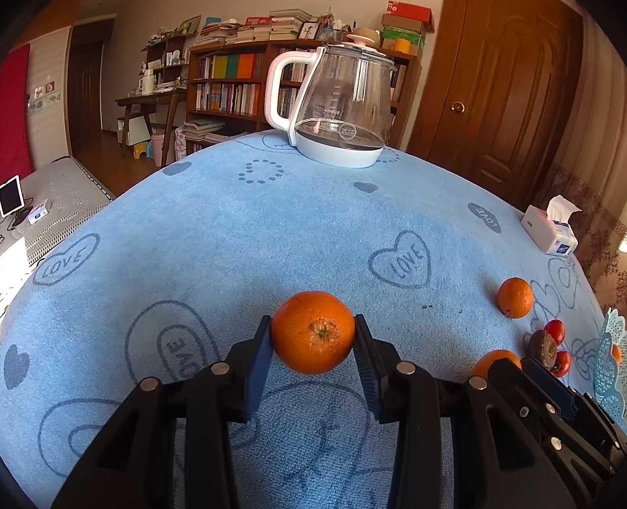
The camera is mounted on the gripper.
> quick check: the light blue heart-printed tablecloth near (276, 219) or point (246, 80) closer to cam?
light blue heart-printed tablecloth near (276, 219)
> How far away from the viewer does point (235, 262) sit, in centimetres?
17.6
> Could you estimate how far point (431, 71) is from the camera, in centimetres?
92.0
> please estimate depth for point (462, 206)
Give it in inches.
12.8
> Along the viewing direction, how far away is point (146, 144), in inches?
83.4
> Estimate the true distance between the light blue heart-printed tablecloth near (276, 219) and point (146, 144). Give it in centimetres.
293.7
